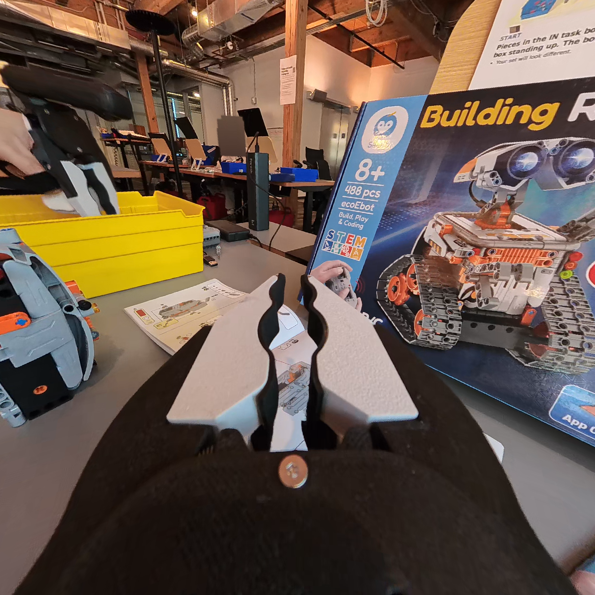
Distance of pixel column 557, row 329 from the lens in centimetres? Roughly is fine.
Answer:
16
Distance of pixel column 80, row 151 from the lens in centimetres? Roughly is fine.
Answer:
32
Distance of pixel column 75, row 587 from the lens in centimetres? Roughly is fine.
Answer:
4
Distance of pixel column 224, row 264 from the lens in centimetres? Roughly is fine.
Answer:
45
